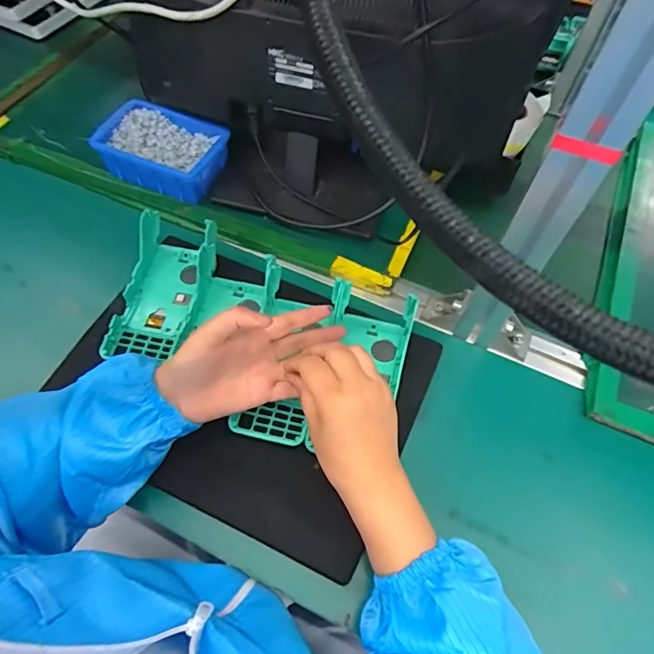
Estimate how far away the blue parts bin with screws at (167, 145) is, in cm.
59.8
